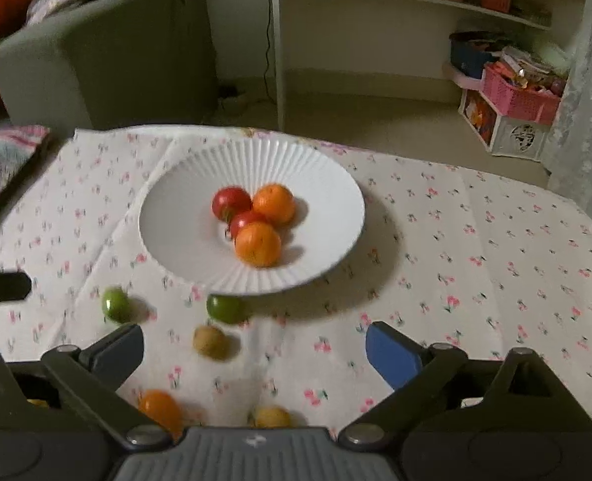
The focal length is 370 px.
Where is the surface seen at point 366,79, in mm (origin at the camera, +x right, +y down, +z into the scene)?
(281, -607, 1299)

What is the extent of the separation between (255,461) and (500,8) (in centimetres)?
135.8

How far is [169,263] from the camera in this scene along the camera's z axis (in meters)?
0.294

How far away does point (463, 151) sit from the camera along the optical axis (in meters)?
1.111

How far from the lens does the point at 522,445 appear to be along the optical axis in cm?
4.9

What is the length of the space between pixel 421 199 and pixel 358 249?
0.372ft

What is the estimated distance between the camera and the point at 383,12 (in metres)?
1.112

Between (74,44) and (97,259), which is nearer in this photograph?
(97,259)

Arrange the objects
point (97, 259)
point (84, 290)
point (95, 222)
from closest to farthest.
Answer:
point (84, 290)
point (97, 259)
point (95, 222)

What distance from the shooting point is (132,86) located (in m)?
0.599

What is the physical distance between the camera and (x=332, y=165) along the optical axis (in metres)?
0.382

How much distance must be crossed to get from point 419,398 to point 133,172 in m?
0.460

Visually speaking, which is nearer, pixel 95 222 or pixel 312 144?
pixel 95 222

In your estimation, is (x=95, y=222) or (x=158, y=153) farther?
(x=158, y=153)

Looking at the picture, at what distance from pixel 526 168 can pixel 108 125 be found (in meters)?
1.203

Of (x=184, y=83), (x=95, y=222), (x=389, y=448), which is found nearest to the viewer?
(x=389, y=448)

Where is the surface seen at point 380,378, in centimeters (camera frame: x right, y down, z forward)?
(6.7, 10.6, 26.6)

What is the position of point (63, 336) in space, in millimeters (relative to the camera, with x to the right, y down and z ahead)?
(-208, 88, 280)

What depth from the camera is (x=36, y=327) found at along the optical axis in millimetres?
282

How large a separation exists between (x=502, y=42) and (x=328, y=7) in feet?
2.051

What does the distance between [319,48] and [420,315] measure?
3.922 feet

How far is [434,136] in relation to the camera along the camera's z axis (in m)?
1.165

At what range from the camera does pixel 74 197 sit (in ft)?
1.351
